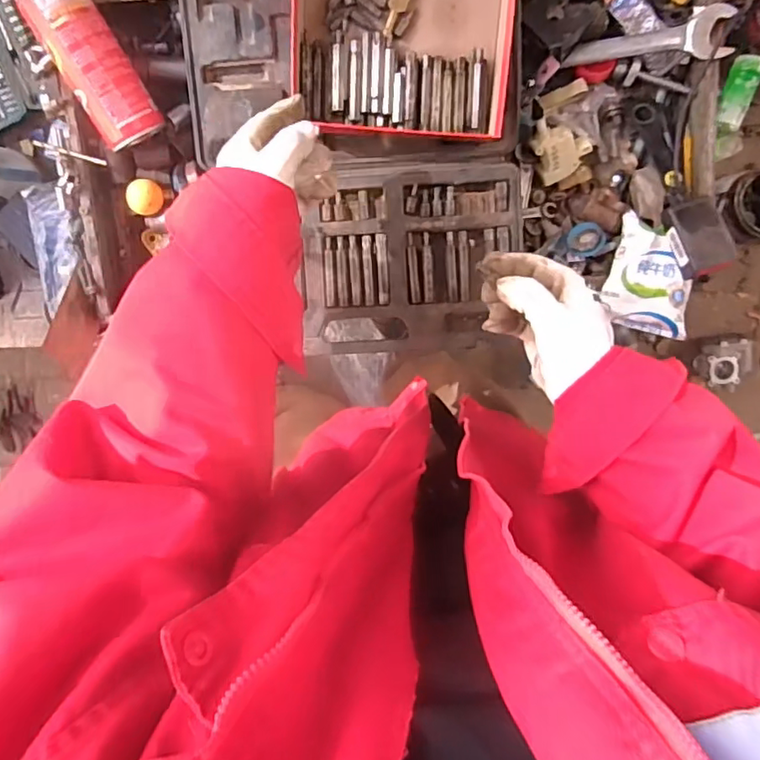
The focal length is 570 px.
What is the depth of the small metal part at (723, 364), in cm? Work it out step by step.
Edges: (692, 364), (753, 364)
Physical size ≈ 14.6 cm
Apparent size = 753 - 692 = 61 px
Depth = focal length * physical size / apparent size = 570 * 14.6 / 61 = 136.4 cm
